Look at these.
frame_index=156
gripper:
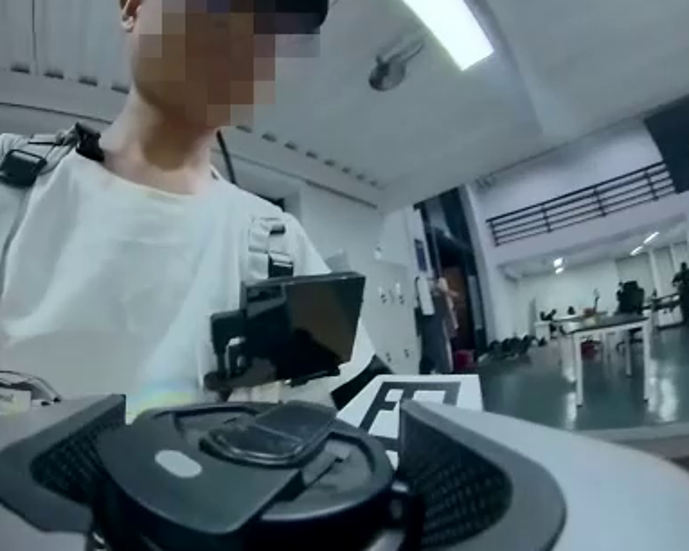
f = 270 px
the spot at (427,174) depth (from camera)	9.8 ft.
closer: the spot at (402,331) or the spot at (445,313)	The spot at (402,331).
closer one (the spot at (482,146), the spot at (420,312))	The spot at (482,146).
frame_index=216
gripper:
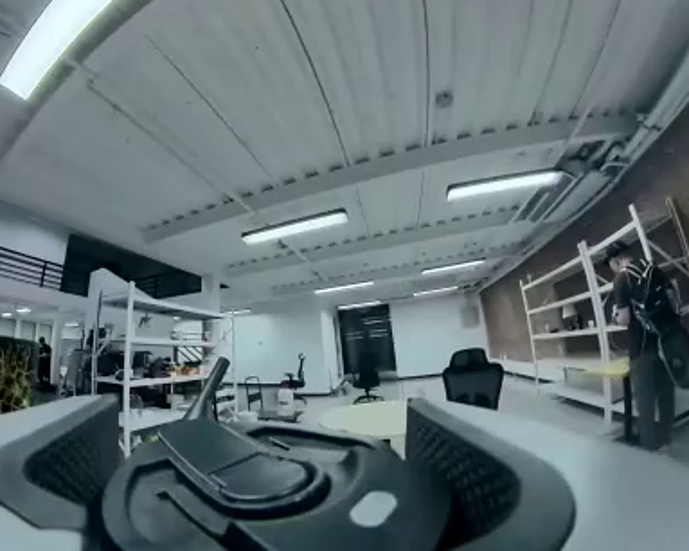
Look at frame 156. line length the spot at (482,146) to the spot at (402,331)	6.3 ft.
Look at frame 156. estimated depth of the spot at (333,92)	5.5 ft.
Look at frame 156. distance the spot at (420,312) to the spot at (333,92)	7.8 ft.
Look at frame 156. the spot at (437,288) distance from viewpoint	10.6 ft.
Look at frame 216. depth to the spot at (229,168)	6.8 ft.
